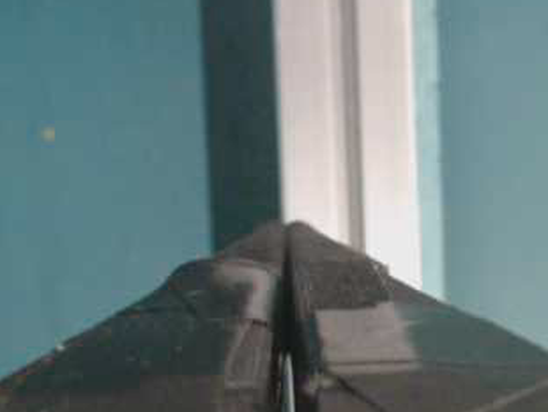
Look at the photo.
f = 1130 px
* **depth reading for the spot at (39, 55) (centimeters):** 31
* **estimated 3D distance, the spot at (331, 172) to the spot at (34, 27) (centimeters):** 10
* **lens-to-spot at (34, 27) distance (centimeters):** 31
* **camera depth of the spot at (499, 89) (centimeters):** 30
* **closer to camera (the spot at (441, 138) vs the spot at (331, 172)):** spot at (331, 172)
* **the spot at (430, 207) camera range (centimeters):** 31
* **camera range to the spot at (524, 322) (centimeters):** 31
